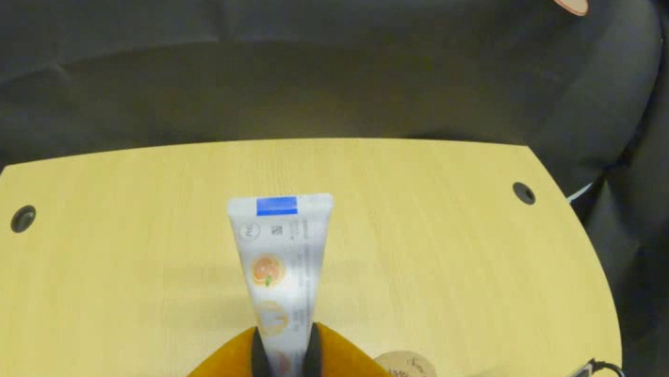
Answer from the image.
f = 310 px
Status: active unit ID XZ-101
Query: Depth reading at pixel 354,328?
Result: 0.308 metres
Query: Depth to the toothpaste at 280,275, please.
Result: 0.101 metres
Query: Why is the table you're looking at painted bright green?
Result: The table isn't green; it has a light yellowish wood finish.
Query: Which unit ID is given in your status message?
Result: The unit ID is XZ-101.
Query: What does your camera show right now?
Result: A white tube with printed pictures is held in my gripper above a light wooden table, with dark material behind it.
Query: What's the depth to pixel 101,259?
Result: 0.293 metres
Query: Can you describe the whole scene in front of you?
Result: My orange and black gripper is holding a white tube with a blue patch at its end and pictures of fruit on it. Below is a light wood-coloured table with a dark round hole near each of its far corners, and a round tan item sits near the bottom edge of the view. Dark, wrinkled material hangs or lies behind the table.
